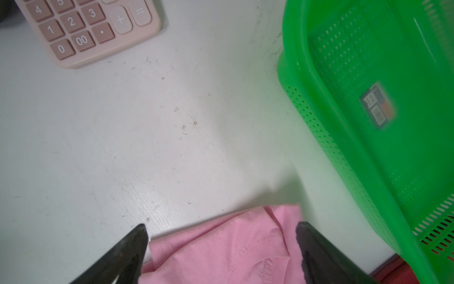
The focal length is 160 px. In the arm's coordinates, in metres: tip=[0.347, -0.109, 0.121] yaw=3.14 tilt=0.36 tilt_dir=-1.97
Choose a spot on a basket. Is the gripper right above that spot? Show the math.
Basket: at (319, 105)
Spot straight below the gripper: (212, 168)
Offset right in the image ≈ 0.076 m
Offset up in the image ≈ 0.070 m
Image right, in the arm's axes = (cos(yaw), sin(yaw)) = (cos(3.14), sin(3.14)) = (-1.000, 0.002)
Image up, in the arm's axes = (-sin(yaw), cos(yaw)) = (-0.002, -1.000)
Move = offset right · image right + offset up · image up = 0.076 · (-1.000, 0.002) + 0.070 · (-0.002, -1.000) = (-0.076, -0.070) m
Target = tip + move = (0.347, -0.109) + (-0.076, -0.070) = (0.271, -0.179) m
Distance to move = √((-0.076)² + (-0.070)²) = 0.103 m
Lined up (within 0.02 m)? 0.103 ≥ 0.02, so no
